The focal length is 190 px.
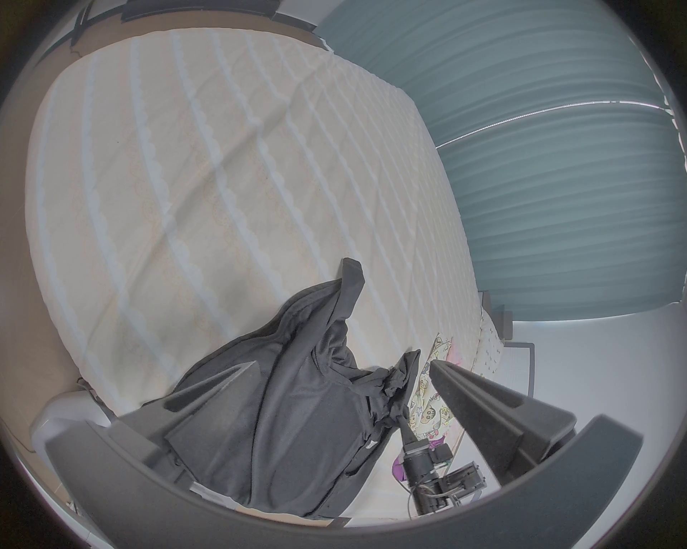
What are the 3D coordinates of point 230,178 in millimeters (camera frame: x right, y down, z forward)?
(-137, -117, 191)

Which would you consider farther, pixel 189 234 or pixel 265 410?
pixel 265 410

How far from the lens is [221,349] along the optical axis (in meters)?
0.17

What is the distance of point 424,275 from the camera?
51.7cm

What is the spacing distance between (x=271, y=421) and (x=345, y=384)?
0.12 meters

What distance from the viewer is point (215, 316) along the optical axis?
0.570ft

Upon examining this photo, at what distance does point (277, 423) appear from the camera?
195 millimetres

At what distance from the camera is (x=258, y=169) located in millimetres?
217

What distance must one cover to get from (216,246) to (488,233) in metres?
1.69

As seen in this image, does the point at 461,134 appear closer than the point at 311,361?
No

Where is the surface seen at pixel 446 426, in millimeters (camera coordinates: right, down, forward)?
(297, 435, 390)

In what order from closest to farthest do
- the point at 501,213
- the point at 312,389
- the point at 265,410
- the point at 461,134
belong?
the point at 265,410
the point at 312,389
the point at 461,134
the point at 501,213

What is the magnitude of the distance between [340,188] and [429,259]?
38.5cm

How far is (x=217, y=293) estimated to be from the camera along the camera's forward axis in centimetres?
17.8

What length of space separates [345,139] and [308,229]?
0.786ft

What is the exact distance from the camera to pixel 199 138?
15.9 centimetres

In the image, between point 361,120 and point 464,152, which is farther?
point 464,152

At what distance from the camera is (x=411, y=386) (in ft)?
1.24

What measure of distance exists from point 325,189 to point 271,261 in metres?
0.15

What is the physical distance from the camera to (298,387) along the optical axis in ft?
0.73

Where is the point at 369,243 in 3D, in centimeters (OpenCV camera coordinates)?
(5.2, -5.9, 35.7)

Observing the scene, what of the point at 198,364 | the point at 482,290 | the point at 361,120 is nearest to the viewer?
the point at 198,364

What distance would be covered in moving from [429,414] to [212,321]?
0.56 m
